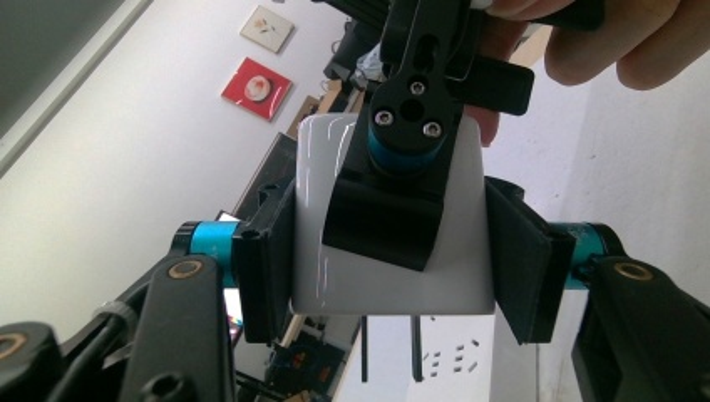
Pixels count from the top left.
**Along the viewing direction, how far away is the point at [139, 84]? In feet, please.**
About 10.3 ft.

**Along the viewing direction, how far away is the point at [178, 37]? In feet, please.**
About 10.7 ft.

**Along the viewing direction, how far away is the point at [290, 226]? In feet, please.**
About 0.3 ft.

**Along the viewing direction, how far away is the point at [51, 121]? In feet, please.**
About 9.8 ft.

**Along the viewing direction, how far away is the point at [503, 79]? In feet, please.**
About 0.4 ft.

